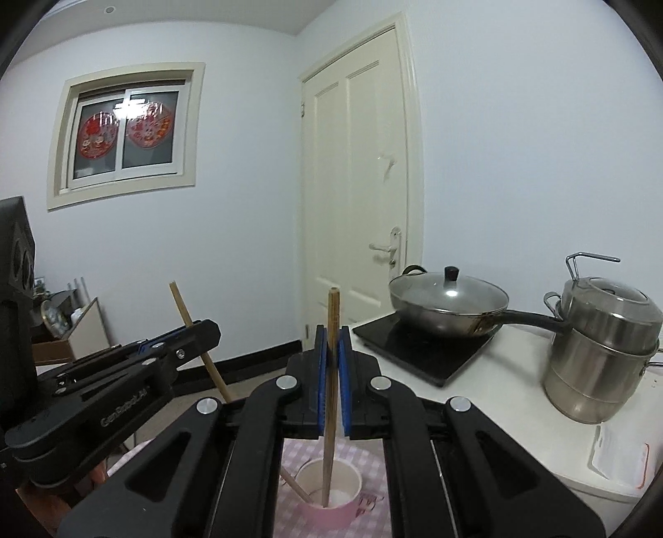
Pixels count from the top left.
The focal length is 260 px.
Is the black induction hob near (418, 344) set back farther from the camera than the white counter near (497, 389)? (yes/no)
Yes
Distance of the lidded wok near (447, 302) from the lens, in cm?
Approximately 53.0 centimetres
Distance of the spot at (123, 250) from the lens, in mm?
Approximately 1112 millimetres
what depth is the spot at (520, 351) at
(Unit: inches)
Approximately 19.9 inches
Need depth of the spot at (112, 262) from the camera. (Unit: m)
Approximately 1.078 metres
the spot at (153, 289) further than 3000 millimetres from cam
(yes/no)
No
